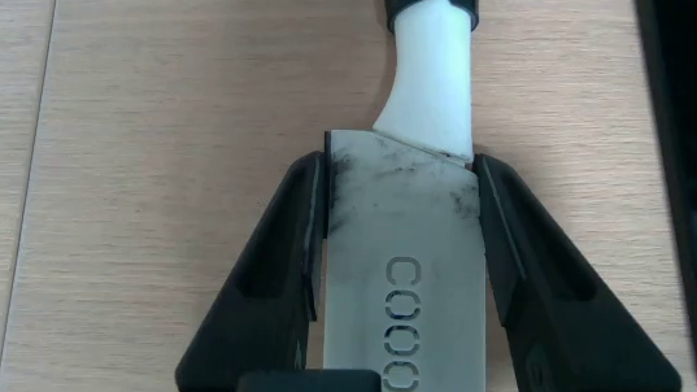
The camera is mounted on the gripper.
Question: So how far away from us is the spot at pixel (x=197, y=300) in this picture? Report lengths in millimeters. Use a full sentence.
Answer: From the lens, the spot at pixel (x=197, y=300) is about 121 millimetres away.

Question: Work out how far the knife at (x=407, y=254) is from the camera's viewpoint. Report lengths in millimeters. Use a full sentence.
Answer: Measured from the camera, the knife at (x=407, y=254) is 111 millimetres away.

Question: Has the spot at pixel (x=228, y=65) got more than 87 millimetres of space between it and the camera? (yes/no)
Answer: Yes.

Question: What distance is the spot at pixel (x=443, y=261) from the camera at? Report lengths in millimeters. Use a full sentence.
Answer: From where the picture was taken, the spot at pixel (x=443, y=261) is about 111 millimetres away.

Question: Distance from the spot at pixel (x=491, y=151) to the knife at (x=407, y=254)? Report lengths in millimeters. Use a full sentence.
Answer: The estimated distance from the spot at pixel (x=491, y=151) to the knife at (x=407, y=254) is 41 millimetres.

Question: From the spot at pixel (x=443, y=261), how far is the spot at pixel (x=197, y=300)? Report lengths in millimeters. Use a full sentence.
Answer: The 3D distance between the spot at pixel (x=443, y=261) and the spot at pixel (x=197, y=300) comes to 69 millimetres.

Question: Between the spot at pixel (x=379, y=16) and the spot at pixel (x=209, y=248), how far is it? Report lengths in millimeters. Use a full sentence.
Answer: Going straight from the spot at pixel (x=209, y=248) to the spot at pixel (x=379, y=16) covers 88 millimetres.

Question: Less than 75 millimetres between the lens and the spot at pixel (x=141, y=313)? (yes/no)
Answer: No.

